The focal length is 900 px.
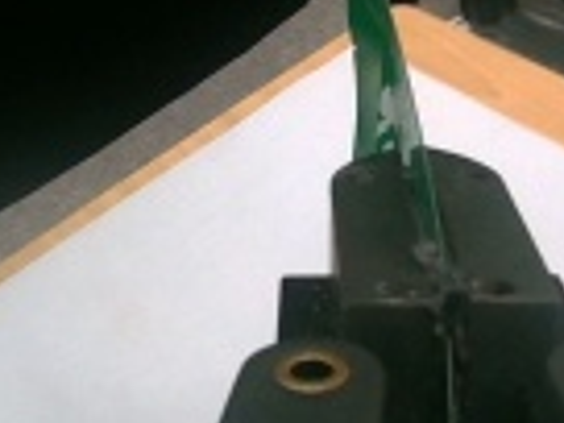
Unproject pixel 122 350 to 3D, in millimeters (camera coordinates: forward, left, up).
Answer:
(494, 85, -74)

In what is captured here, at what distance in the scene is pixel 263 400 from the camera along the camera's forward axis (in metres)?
0.069

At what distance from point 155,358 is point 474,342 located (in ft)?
1.373

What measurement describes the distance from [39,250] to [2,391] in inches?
4.47

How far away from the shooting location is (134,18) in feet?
4.050

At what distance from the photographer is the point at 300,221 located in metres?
0.522

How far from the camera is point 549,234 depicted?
1.515 ft

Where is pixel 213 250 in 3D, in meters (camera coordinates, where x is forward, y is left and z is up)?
(0.526, 0.038, -0.022)

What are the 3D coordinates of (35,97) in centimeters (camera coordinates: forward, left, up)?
(119.7, 32.1, 15.1)

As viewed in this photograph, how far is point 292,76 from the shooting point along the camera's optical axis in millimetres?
624

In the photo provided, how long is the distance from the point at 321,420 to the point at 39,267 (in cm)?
51.6

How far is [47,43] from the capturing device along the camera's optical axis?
1.169 meters

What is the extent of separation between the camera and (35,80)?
1.184m

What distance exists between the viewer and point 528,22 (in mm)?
1565

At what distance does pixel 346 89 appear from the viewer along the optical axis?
0.592 m

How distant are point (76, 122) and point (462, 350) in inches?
47.73
